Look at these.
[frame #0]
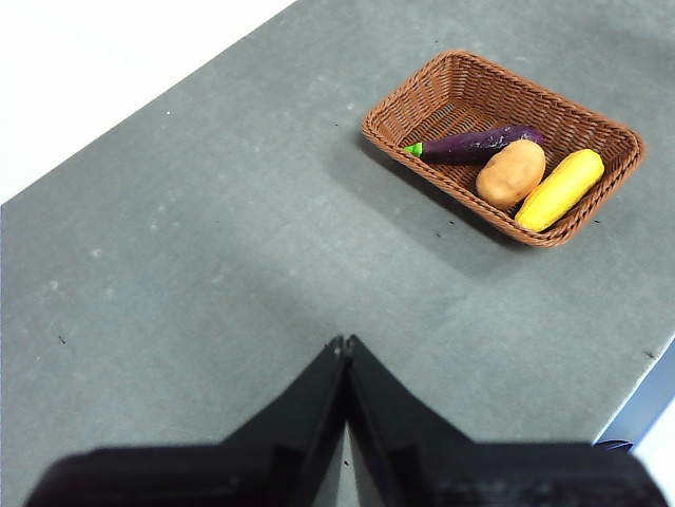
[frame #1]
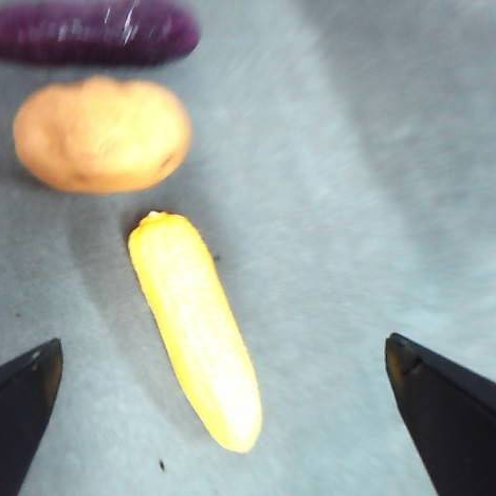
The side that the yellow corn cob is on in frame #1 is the left.
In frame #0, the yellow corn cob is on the right.
